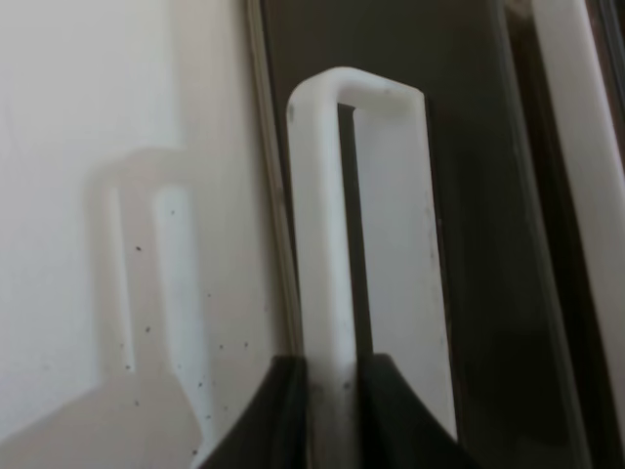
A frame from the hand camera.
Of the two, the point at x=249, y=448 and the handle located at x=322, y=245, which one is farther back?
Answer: the handle located at x=322, y=245
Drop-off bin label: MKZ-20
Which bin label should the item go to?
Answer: MKZ-20
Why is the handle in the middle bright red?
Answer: It isn't red, the handle in the middle is white.
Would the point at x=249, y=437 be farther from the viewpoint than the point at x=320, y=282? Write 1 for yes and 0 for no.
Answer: 0
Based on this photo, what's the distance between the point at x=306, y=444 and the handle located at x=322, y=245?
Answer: 3.7 centimetres
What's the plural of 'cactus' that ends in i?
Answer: cacti
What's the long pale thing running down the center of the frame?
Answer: a white handle
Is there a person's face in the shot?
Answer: no, no face in view
